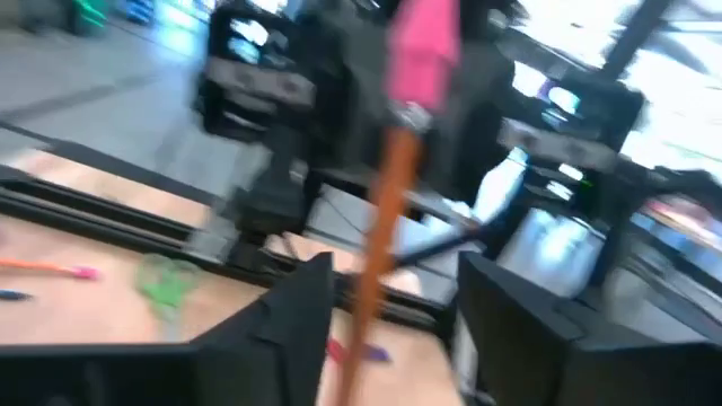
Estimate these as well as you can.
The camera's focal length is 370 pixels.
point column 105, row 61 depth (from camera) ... 367.5 cm
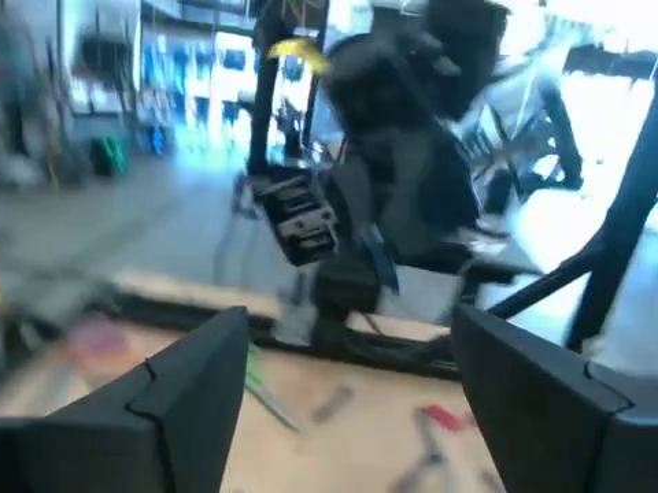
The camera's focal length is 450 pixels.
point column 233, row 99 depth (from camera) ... 498.8 cm
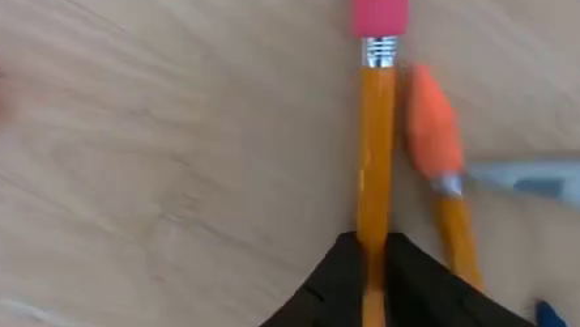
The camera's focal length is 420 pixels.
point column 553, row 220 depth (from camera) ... 10.0 cm
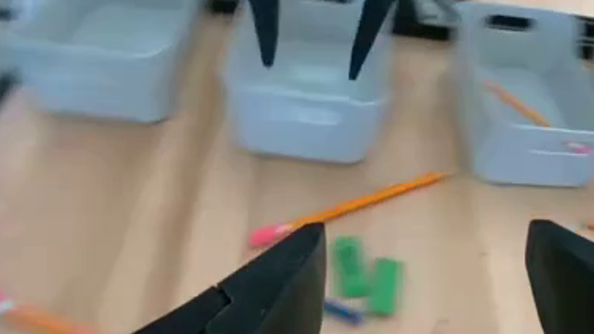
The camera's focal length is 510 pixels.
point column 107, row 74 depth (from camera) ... 43.1 cm
